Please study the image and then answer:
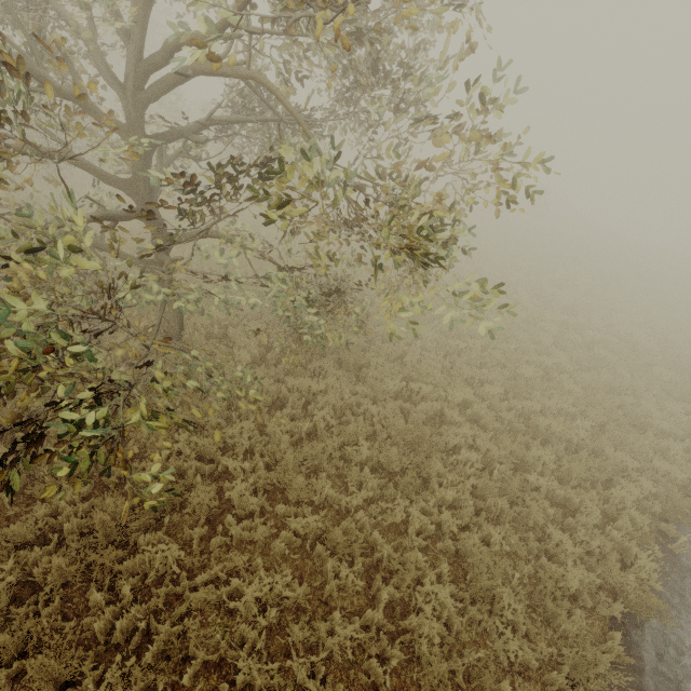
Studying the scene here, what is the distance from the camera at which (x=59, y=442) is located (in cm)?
308

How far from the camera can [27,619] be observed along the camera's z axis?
13.8 feet

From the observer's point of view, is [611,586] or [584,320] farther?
[584,320]

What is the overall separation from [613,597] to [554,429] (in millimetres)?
3385

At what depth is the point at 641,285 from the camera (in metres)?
20.4

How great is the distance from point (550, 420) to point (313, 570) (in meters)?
6.40

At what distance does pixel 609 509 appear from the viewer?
23.8ft

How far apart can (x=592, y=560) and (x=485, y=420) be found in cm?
322

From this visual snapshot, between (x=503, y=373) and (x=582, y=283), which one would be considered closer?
(x=503, y=373)

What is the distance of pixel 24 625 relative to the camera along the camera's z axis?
4.14 meters

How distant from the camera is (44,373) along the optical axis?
3404 millimetres

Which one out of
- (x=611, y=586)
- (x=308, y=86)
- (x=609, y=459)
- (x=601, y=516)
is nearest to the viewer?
(x=611, y=586)

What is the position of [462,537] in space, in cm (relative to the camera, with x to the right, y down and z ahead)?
(200, 328, 591)

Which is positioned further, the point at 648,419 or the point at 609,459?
the point at 648,419

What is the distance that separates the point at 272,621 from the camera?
15.0ft

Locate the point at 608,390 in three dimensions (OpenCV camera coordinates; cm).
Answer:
(817, 139, 1074)

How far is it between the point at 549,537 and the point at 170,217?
1666cm

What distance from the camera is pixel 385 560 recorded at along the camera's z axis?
5453 millimetres

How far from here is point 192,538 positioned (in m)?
5.25

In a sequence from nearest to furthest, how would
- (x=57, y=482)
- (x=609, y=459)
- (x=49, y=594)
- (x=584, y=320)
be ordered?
(x=49, y=594)
(x=57, y=482)
(x=609, y=459)
(x=584, y=320)

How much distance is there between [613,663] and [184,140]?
11418mm

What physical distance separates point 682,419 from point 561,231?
24.9 metres

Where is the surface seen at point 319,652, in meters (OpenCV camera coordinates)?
(-0.34, 3.99, 4.49)
